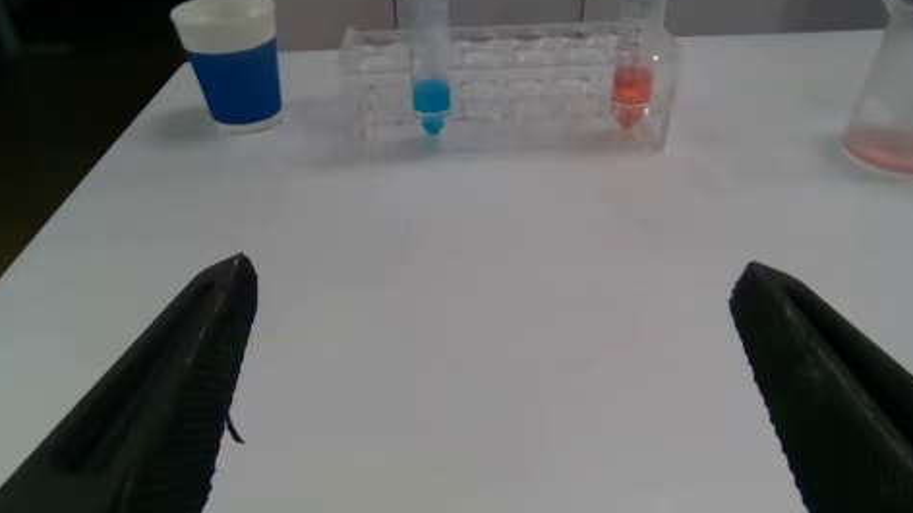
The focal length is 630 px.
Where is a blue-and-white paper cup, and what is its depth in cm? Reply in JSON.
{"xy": [225, 22], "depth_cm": 45.0}
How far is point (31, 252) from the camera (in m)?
0.399
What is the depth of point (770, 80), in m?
0.554
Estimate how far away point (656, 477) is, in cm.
25.8
